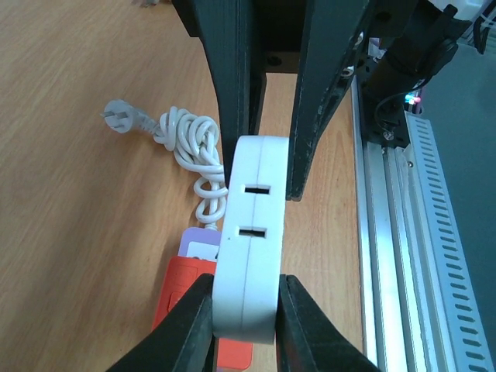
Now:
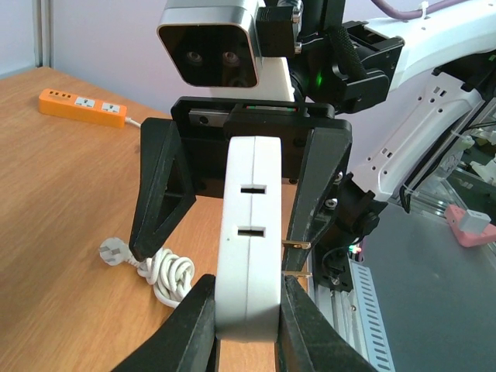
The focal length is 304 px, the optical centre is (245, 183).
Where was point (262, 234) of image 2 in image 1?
moved
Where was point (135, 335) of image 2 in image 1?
[160, 203]
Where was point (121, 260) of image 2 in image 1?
[130, 126]
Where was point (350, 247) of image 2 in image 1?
[407, 97]
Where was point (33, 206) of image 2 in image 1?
[21, 76]
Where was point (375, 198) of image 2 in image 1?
[456, 16]
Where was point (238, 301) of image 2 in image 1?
moved
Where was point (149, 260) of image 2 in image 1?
[163, 124]
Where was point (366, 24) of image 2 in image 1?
out of view
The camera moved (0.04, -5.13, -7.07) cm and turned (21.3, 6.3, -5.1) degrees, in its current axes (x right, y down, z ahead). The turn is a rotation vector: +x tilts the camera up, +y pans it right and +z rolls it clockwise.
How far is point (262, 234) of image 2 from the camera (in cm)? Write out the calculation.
Same point in image 1: it moved, so can't triangulate
Depth: about 8.2 cm
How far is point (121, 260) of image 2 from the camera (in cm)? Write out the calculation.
Same point in image 1: (130, 126)
Lens distortion: small
Without the rotation = (130, 126) rotated by (-21.3, -6.3, 5.1) degrees = (91, 228)
Disparity in y = 228 - 260 = -32 px
Pixels from centre = 228 - 183 = 45 px
Depth = (focal length * move down - pixels from centre * move ahead) / disparity = (304 * (-5.13) - 45 * (-7.07)) / (-32) = (-1559.52 - (-318.15)) / (-32) = -1241.37 / (-32) = 38.8 cm
